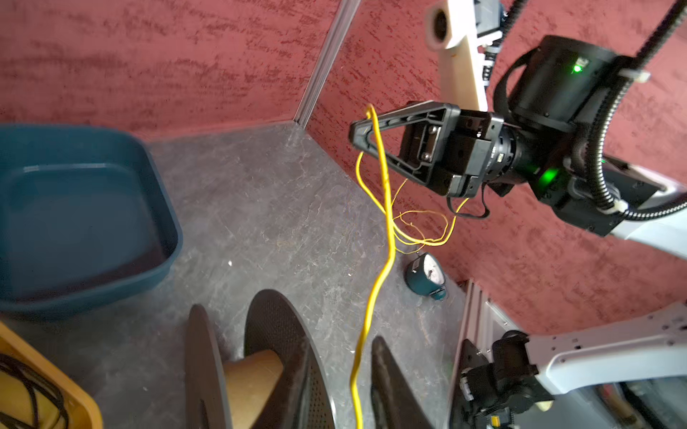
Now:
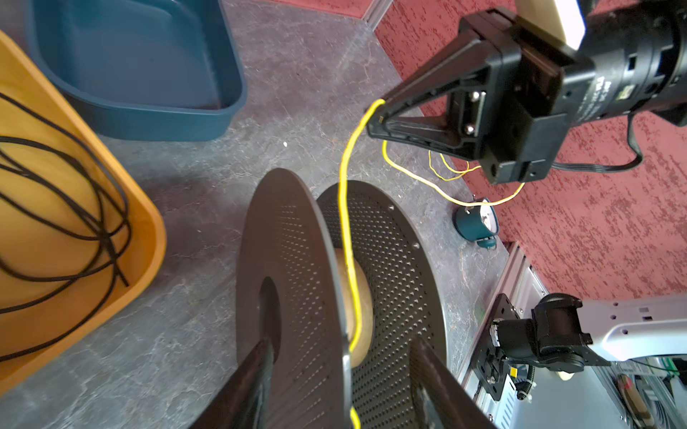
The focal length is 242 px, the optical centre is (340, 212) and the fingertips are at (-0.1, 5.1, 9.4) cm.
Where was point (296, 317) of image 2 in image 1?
out of view
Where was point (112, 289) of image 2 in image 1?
out of view
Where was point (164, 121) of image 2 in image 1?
[101, 296]
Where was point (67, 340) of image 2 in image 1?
out of view
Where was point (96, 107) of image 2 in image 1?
[30, 312]
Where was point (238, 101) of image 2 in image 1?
[175, 249]
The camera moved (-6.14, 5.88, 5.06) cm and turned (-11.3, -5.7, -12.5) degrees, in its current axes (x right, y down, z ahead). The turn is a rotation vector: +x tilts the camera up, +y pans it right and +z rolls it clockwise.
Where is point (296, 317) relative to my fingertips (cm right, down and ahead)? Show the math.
In image 1: out of view, so can't triangulate
Depth by eye: about 12.5 cm
Right of the camera: about -2.3 cm
Down from the camera: about 5.1 cm
From the fingertips = (right, down, depth) - fingertips = (-2.3, 5.1, 12.5) - (-0.1, 5.1, 9.4) = (-2.2, 0.0, 3.1) cm
Is that point where the fingertips would close? no
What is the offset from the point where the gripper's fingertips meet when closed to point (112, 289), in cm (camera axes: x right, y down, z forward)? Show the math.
In image 1: out of view, so can't triangulate
Depth by eye: about 20.1 cm
Right of the camera: about -19.0 cm
Down from the camera: about 6.0 cm
From the fingertips = (right, down, depth) - fingertips = (-19.0, 6.0, 20.1) - (-0.1, 5.1, 9.4) = (-18.9, 0.9, 10.7) cm
Is that point where the fingertips would close? no
